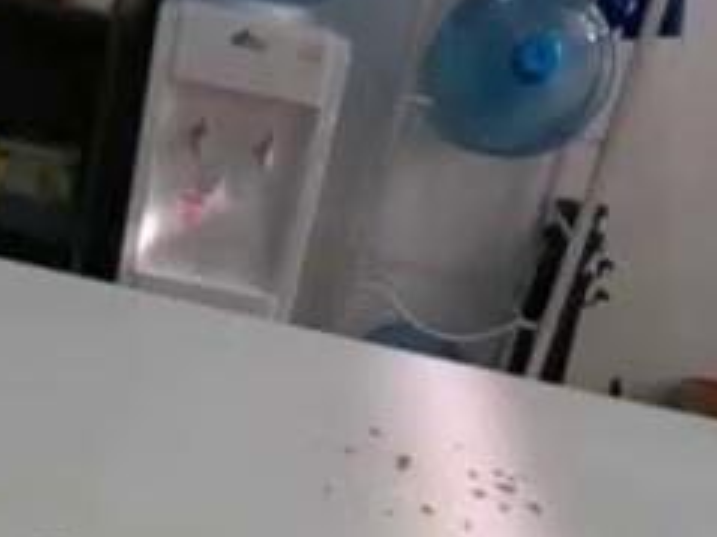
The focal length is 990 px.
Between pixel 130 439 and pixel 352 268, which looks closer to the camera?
pixel 130 439

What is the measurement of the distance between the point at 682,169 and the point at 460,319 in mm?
501

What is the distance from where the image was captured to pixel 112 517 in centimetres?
40.9

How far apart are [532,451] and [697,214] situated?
5.128 feet

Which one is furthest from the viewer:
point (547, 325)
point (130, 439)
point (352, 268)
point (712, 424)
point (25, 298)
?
point (352, 268)

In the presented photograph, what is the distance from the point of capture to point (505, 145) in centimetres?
155.4

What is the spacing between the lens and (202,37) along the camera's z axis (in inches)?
58.44

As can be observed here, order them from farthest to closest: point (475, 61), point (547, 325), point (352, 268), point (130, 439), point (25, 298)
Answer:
point (352, 268)
point (547, 325)
point (475, 61)
point (25, 298)
point (130, 439)

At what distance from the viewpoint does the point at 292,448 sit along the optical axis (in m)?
0.51

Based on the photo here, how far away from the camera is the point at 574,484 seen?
54.9 cm

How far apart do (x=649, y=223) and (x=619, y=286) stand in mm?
137

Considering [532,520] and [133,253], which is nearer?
[532,520]

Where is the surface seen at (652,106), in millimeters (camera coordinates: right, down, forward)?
(535, -297, 1952)

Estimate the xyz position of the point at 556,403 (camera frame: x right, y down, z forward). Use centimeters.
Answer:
(12.3, 8.7, 64.8)

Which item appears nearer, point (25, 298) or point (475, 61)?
point (25, 298)

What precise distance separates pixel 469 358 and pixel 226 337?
1.28 meters

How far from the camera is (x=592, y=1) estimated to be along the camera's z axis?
60.72 inches

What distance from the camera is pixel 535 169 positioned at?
1950 millimetres

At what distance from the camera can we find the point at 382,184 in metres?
1.88

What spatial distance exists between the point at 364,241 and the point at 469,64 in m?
0.47

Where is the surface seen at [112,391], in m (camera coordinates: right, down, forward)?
(-0.132, 0.066, 0.512)

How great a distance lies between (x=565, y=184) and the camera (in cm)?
196.0

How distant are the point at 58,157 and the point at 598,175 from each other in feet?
3.13
